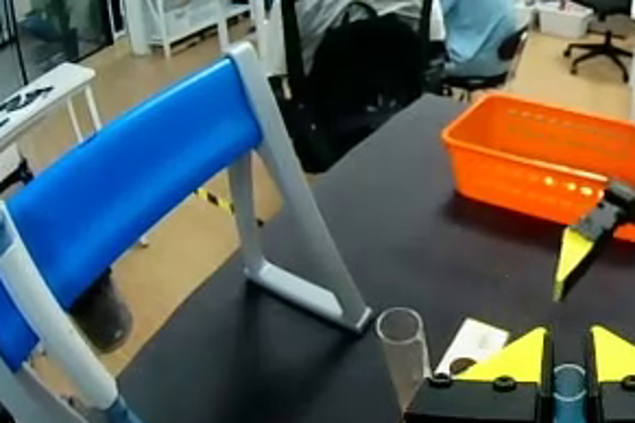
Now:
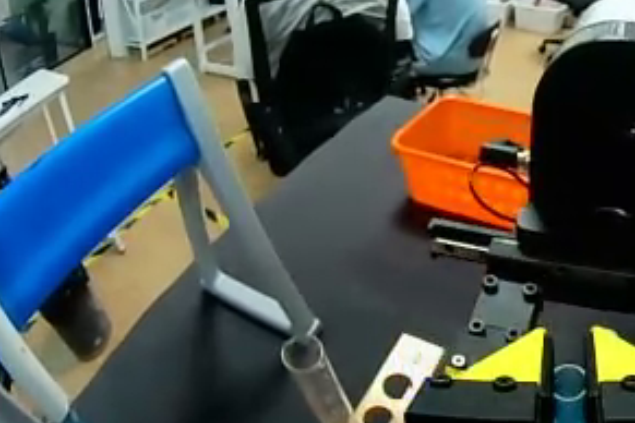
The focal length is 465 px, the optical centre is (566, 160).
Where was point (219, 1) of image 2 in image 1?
[242, 0]
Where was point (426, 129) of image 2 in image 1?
[474, 125]
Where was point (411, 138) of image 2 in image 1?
[460, 132]
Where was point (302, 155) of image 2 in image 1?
[340, 152]
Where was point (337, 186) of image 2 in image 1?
[382, 179]
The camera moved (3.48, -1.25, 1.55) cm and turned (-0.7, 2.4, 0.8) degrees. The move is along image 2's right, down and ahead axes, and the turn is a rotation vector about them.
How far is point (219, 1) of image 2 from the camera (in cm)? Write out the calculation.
Same point in image 1: (242, 0)
Lens distortion: too large to triangulate
Depth by eye ≈ 364.4 cm
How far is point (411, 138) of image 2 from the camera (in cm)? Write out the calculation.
Same point in image 1: (460, 132)
Lens distortion: too large to triangulate
Depth by eye ≈ 57.4 cm
